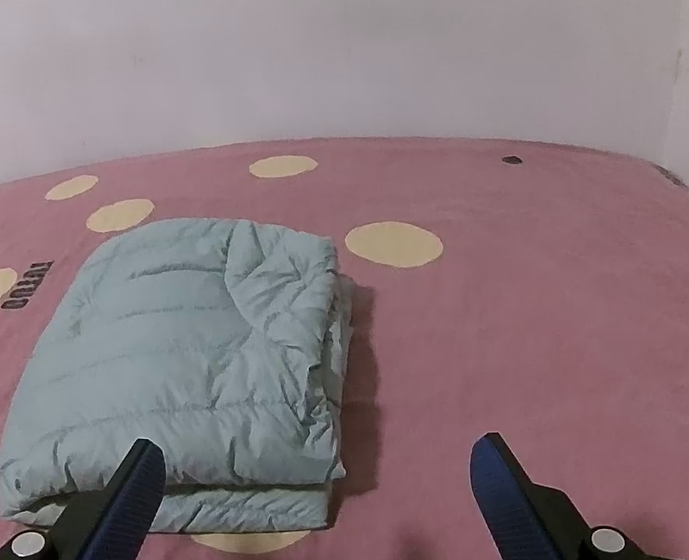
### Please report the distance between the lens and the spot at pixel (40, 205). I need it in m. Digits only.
0.676

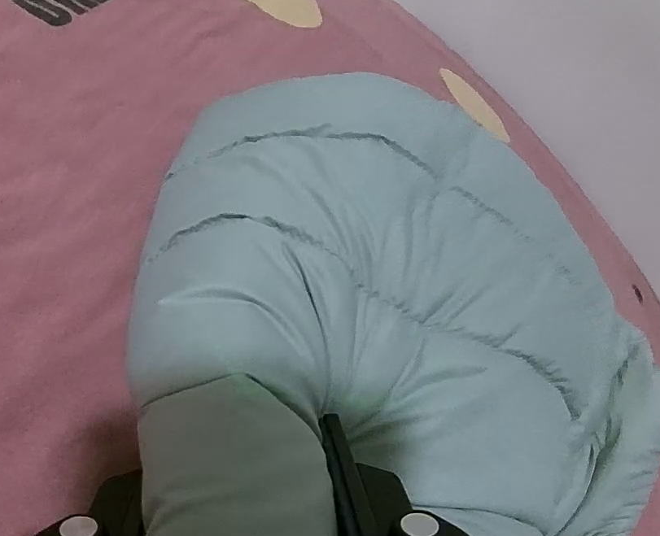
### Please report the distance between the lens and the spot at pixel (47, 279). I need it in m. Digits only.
0.144

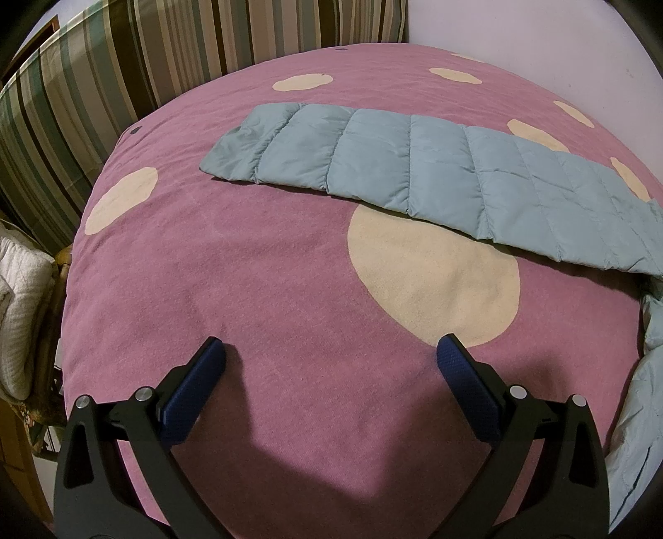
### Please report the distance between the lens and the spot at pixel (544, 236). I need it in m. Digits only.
0.120

